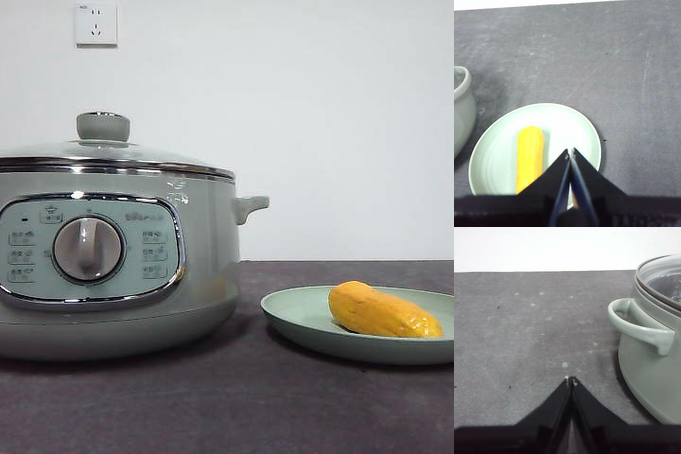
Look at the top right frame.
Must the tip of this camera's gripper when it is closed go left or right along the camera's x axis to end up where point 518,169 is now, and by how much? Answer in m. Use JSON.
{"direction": "left", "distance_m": 0.070}

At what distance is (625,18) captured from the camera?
23.92 inches

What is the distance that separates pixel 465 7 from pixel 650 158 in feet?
2.580

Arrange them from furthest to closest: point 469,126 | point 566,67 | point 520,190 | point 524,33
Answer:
point 524,33 → point 566,67 → point 469,126 → point 520,190

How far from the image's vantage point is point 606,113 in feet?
1.293

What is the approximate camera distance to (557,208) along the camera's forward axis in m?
0.083

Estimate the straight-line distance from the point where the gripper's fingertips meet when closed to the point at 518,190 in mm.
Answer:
180

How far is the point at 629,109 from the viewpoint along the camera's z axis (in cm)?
39.5

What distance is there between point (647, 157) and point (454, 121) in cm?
29.5

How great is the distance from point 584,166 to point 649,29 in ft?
1.814

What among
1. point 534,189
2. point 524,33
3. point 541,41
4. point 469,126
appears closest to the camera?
point 534,189

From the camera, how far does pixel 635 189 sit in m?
0.301

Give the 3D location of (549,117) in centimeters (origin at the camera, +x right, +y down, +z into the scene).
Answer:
(-3.2, 0.8, 38.8)

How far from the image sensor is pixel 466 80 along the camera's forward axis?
299mm

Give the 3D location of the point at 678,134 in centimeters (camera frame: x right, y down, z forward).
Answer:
(18.2, 3.5, 34.8)

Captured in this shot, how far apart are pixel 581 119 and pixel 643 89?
0.152m

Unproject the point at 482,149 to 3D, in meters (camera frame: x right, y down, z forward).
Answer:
(-0.138, 0.058, 0.350)

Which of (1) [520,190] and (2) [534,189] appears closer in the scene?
(2) [534,189]

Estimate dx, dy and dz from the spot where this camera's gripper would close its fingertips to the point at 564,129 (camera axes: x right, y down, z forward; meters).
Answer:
(-0.008, 0.002, 0.239)

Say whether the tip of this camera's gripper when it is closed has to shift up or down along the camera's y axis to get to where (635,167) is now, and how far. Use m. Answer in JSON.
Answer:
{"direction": "down", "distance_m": 0.056}

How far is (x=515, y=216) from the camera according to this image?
0.174ft

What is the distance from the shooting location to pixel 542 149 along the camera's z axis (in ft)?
1.100

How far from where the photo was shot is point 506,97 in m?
0.450

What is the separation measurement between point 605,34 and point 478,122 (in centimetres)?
38.6

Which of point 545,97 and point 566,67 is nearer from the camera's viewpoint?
point 545,97

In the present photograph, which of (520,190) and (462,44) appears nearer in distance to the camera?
(520,190)

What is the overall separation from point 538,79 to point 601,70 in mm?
143
